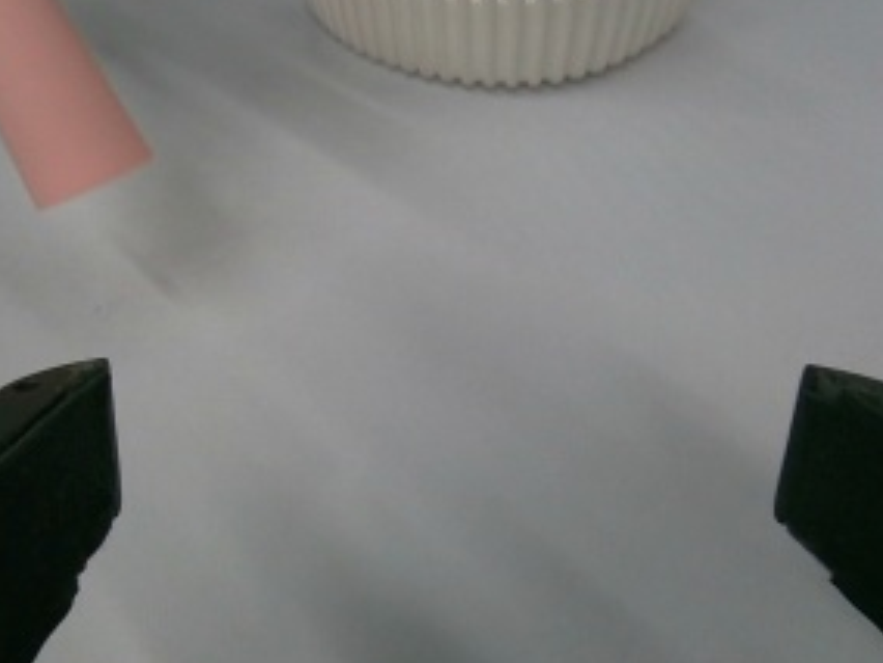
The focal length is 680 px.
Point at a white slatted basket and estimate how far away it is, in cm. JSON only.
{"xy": [474, 20], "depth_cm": 20.2}
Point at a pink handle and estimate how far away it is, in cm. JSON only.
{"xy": [66, 126], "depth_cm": 15.3}
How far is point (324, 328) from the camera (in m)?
0.173
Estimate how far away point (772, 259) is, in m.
0.170
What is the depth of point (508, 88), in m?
0.222
